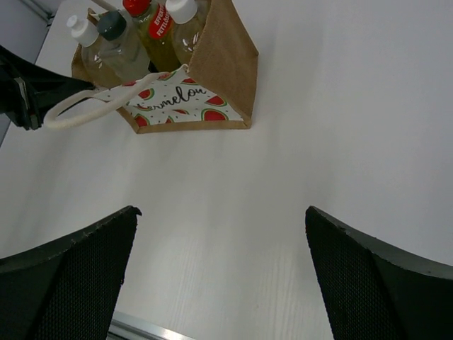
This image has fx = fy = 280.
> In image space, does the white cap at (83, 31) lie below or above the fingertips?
Above.
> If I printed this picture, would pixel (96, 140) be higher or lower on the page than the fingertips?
Higher.
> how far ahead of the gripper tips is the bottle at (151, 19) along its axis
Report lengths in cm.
26 centimetres.
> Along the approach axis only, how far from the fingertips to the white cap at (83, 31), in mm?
285 millimetres.
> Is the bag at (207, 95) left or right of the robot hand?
Left.
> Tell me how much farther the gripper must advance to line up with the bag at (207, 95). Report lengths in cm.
23 centimetres.
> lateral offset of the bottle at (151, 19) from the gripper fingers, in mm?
82 millimetres to the left.
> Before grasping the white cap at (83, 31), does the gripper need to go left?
Yes.
